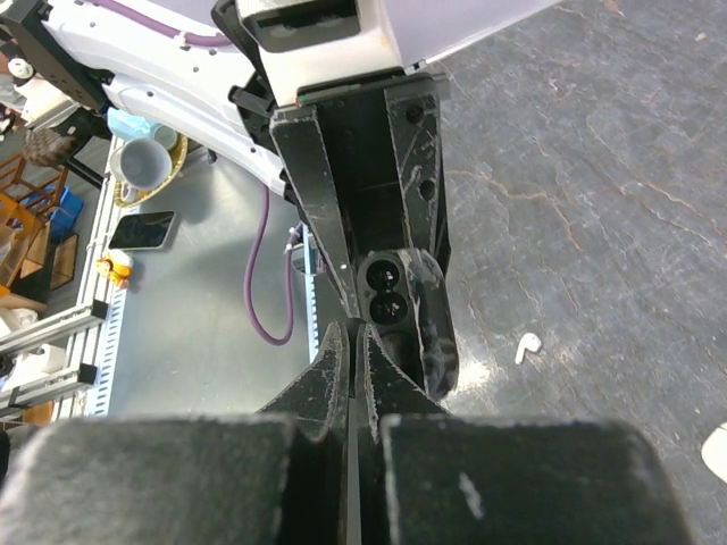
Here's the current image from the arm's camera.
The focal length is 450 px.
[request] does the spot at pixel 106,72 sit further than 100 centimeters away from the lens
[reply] No
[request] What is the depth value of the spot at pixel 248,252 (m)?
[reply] 0.638
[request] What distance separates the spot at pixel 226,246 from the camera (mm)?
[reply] 664
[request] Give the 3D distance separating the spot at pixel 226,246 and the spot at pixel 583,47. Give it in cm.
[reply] 54.3
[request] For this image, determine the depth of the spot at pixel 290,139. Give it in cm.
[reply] 18.8
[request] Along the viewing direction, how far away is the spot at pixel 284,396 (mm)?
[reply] 88
